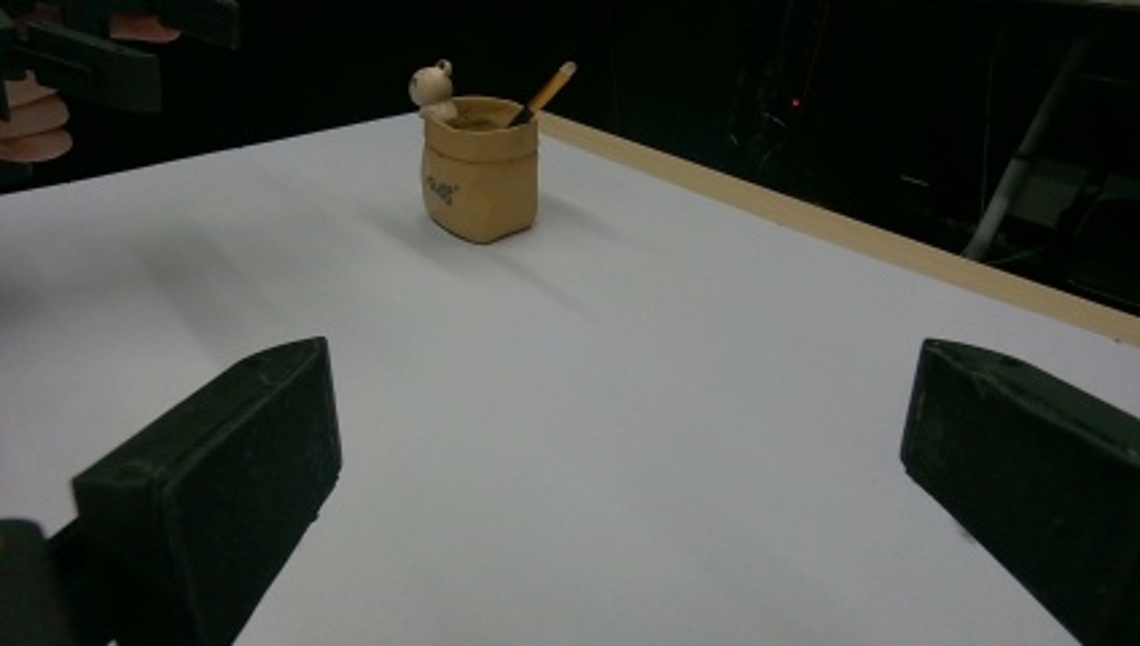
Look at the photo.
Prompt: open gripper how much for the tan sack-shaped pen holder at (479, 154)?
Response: 7.5 centimetres

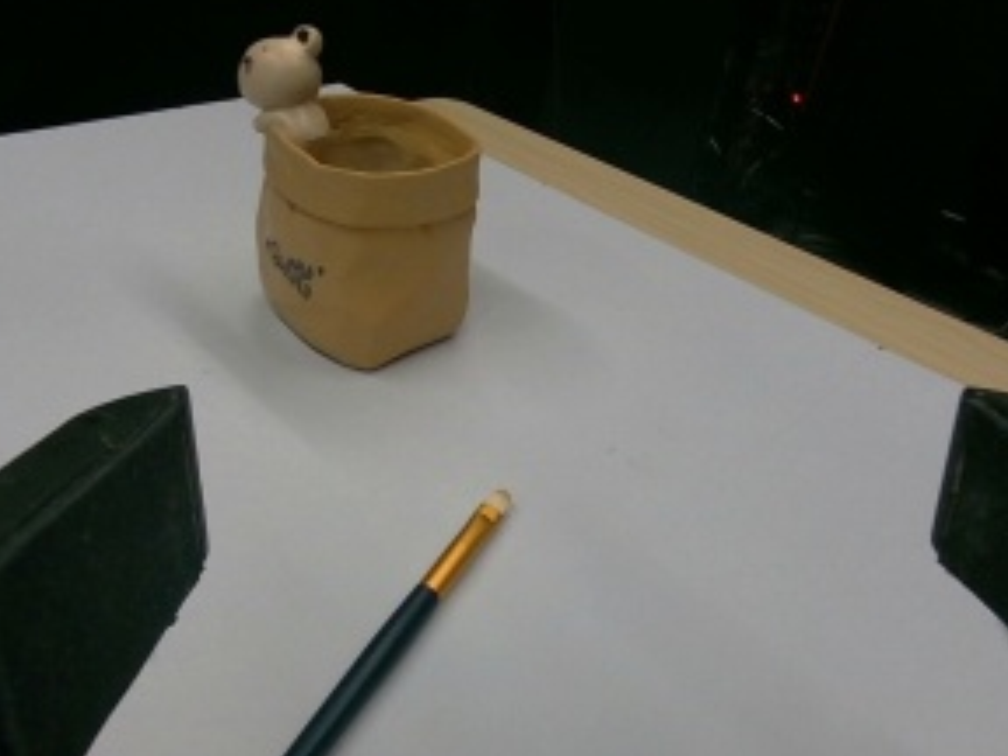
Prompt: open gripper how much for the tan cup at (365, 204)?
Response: 7.5 centimetres

